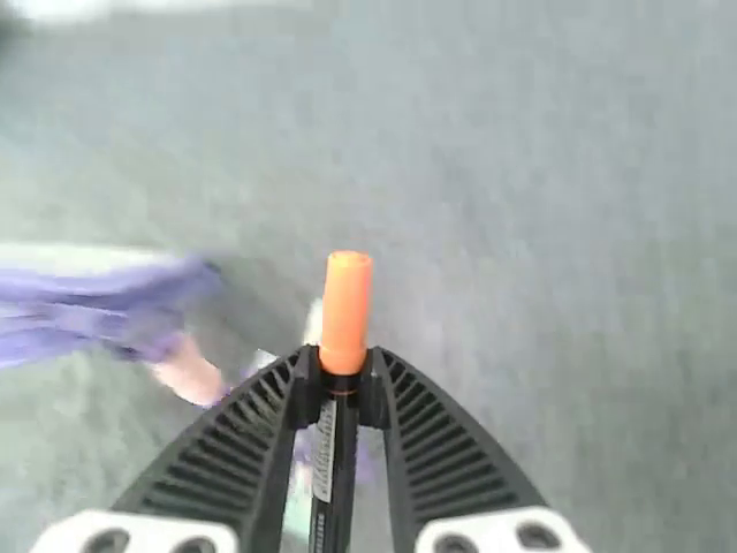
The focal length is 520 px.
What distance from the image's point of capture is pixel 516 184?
1.085 feet

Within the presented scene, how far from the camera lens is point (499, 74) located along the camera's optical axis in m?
0.373

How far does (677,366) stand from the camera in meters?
0.264

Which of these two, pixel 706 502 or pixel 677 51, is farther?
pixel 677 51

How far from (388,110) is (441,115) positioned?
0.040 meters

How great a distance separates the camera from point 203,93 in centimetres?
43.0

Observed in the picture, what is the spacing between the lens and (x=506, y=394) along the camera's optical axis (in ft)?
0.899

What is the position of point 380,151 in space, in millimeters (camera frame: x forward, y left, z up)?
(366, -1, 88)

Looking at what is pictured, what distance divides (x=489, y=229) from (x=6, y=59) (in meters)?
0.504

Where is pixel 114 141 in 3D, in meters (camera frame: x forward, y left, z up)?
(0.425, 0.216, 0.111)

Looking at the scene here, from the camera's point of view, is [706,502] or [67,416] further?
[67,416]

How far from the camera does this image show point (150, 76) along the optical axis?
0.451 metres

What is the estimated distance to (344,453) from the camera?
13.2 cm

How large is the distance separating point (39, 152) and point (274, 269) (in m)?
0.258

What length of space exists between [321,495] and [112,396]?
239 millimetres

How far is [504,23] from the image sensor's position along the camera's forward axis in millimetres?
392

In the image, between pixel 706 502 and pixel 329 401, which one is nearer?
pixel 329 401
